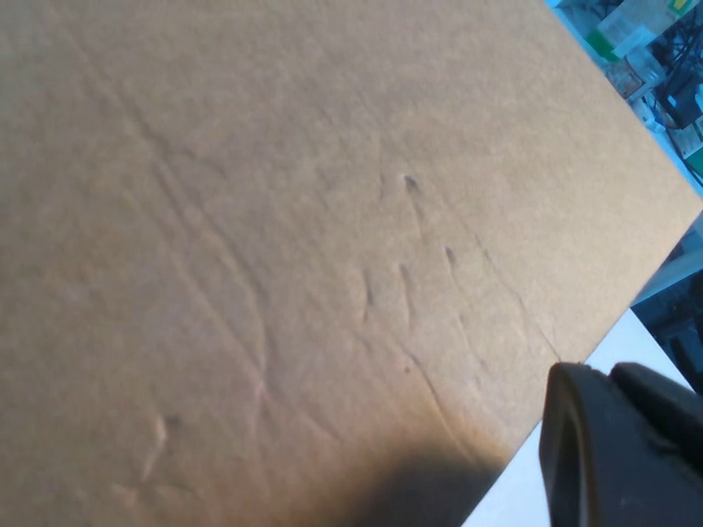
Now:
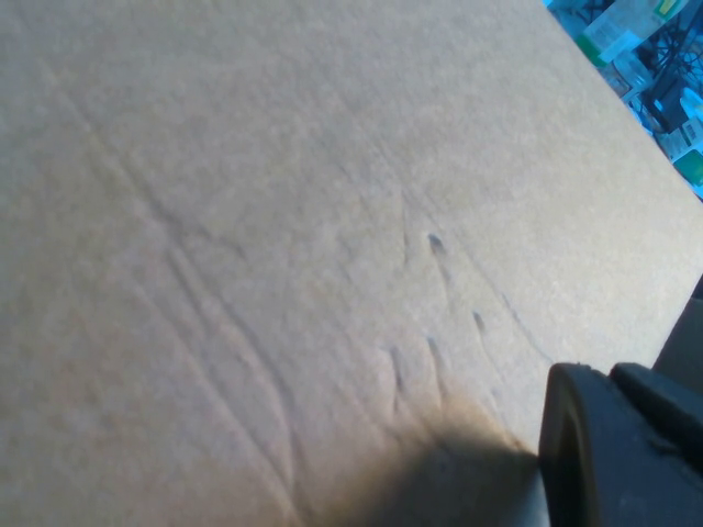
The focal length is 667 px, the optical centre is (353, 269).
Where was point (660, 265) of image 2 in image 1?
[638, 223]
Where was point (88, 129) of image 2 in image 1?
[85, 57]
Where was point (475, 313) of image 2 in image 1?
[447, 248]
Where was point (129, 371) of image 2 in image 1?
[116, 259]
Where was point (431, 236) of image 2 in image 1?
[407, 178]
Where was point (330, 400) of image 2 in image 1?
[302, 305]
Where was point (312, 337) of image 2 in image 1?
[287, 251]
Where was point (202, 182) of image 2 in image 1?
[188, 111]
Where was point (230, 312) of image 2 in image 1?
[210, 221]
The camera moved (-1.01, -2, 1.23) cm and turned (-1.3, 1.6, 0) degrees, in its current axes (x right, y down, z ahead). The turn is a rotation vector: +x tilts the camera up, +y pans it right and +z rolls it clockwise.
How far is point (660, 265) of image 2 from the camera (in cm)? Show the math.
In image 1: (638, 223)
Lens distortion: small
Without the rotation = (638, 223) rotated by (1.3, -1.6, 0) degrees = (617, 208)
Disparity in y = 208 − 265 = -57 px
Pixels from centre = 208 − 269 = -61 px
Depth = (focal length × move down − pixels from centre × move ahead) ÷ disparity = (667 × (-2) − (-61) × 1.23) ÷ (-57) = (-1334 − (-75.03)) ÷ (-57) = -1258.97 ÷ (-57) = 22.1 cm
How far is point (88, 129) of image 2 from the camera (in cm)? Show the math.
In image 1: (85, 57)
Lens distortion: small
Without the rotation = (85, 57) rotated by (1.3, -1.6, 0) degrees = (61, 38)
Disparity in y = 38 − 129 = -91 px
Pixels from centre = 38 − 269 = -231 px
Depth = (focal length × move down − pixels from centre × move ahead) ÷ disparity = (667 × (-2) − (-231) × 1.23) ÷ (-91) = (-1334 − (-284.13)) ÷ (-91) = -1049.87 ÷ (-91) = 11.5 cm
